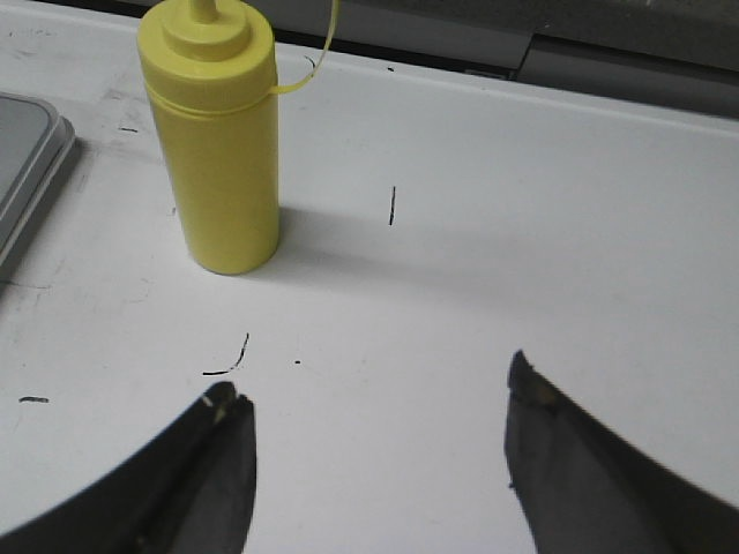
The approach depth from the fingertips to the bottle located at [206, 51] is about 6 in.
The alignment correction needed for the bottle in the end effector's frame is 3 in left and 3 in up.
